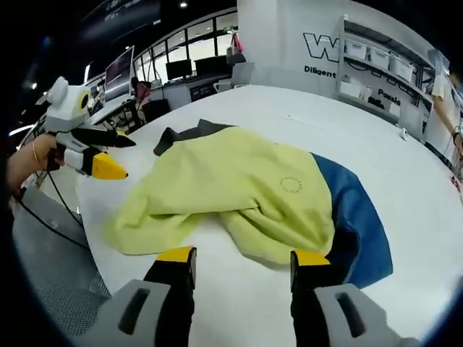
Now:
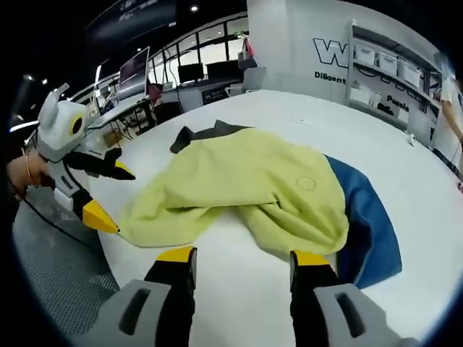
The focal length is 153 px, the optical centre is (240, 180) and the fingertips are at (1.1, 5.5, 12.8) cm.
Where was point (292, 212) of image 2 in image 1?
[274, 217]
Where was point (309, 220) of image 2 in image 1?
[292, 225]
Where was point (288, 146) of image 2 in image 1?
[270, 145]
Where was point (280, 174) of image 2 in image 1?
[262, 176]
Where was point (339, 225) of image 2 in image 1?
[324, 230]
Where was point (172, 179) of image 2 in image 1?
[155, 184]
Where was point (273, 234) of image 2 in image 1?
[255, 240]
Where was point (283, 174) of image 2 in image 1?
[266, 176]
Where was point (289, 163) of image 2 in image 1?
[272, 164]
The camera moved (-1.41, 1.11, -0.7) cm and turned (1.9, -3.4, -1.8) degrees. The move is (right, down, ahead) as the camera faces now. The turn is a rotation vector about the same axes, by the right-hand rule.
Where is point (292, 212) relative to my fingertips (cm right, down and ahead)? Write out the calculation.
Match in image 1: (274, 217)
Lens distortion: small
With the camera's turn undone = (274, 217) rotated by (-1.9, 3.4, 1.8) degrees = (283, 224)
Parallax in y = 224 − 212 = 12 px
Pixels from centre = 224 − 180 = 44 px
Depth = (focal length × move down − pixels from centre × move ahead) ÷ parallax = (153 × 1.11 − 44 × (-0.7)) ÷ 12 = (169.83 − (-30.8)) ÷ 12 = 200.63 ÷ 12 = 16.7 cm
Right of the camera ≈ 6.1 cm
Down from the camera ≈ 3.7 cm
Offset = (right, down, depth) − fingertips = (6.1, 3.7, 16.7) − (1.1, 5.5, 12.8) = (5.0, -1.8, 3.9) cm
Would closing now pinch that exact spot? no
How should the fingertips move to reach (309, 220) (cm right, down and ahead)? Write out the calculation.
Match in image 1: (292, 225)
Lens distortion: small
With the camera's turn undone = (292, 225) rotated by (-1.9, 3.4, 1.8) degrees = (301, 233)
Parallax in y = 233 − 220 = 13 px
Pixels from centre = 233 − 180 = 53 px
Depth = (focal length × move down − pixels from centre × move ahead) ÷ parallax = (153 × 1.11 − 53 × (-0.7)) ÷ 13 = (169.83 − (-37.1)) ÷ 13 = 206.93 ÷ 13 = 15.9 cm
Right of the camera ≈ 8.0 cm
Down from the camera ≈ 4.6 cm
Offset = (right, down, depth) − fingertips = (8.0, 4.6, 15.9) − (1.1, 5.5, 12.8) = (6.9, -0.9, 3.1) cm
Would closing now pinch that exact spot? no
